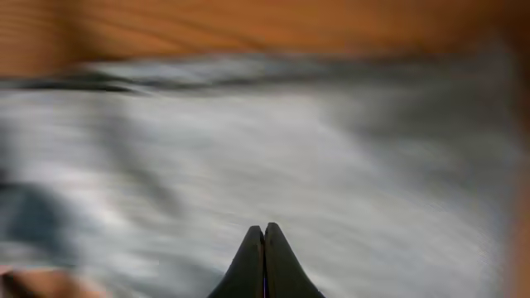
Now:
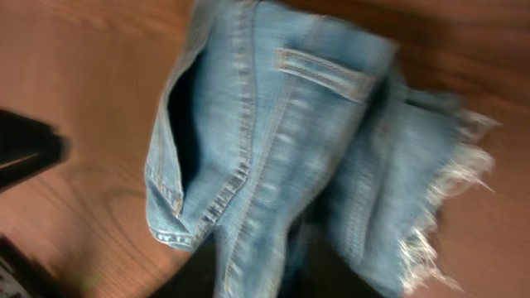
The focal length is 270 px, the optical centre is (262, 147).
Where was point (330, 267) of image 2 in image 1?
on the gripper
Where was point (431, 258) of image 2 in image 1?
out of view
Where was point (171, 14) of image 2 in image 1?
[98, 26]
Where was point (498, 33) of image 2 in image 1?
out of view
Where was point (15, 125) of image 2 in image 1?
moved
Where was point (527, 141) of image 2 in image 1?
out of view
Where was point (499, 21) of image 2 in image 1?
out of view
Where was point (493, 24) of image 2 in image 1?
out of view
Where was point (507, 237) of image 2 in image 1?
out of view
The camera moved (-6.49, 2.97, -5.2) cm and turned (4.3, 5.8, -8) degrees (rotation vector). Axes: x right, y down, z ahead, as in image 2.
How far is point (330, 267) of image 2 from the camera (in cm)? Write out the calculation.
In image 1: it moves with the camera, so can't triangulate
Depth by eye ≈ 6.6 cm
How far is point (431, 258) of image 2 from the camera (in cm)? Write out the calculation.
In image 1: out of view, so can't triangulate
Depth by eye ≈ 19.5 cm
